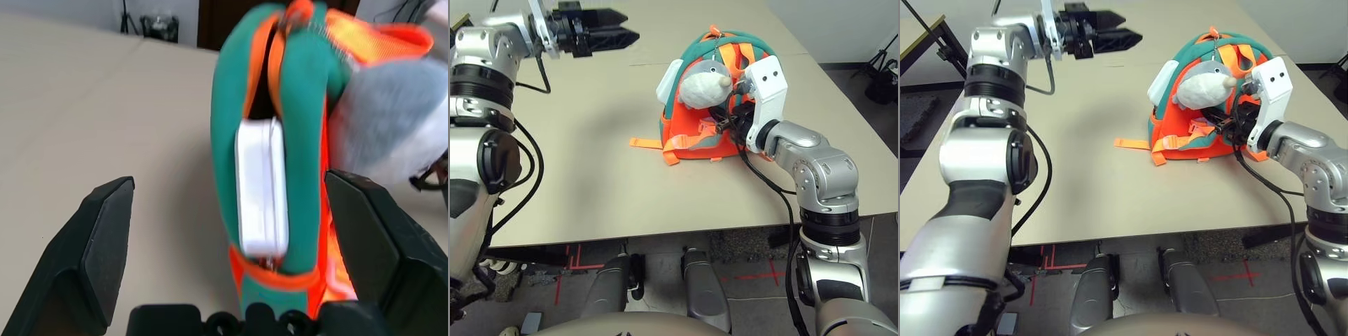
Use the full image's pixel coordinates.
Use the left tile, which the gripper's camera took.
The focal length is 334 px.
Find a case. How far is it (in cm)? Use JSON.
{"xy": [262, 187], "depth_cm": 20.4}
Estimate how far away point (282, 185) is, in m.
0.202
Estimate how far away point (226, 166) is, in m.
0.219
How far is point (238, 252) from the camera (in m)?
0.241
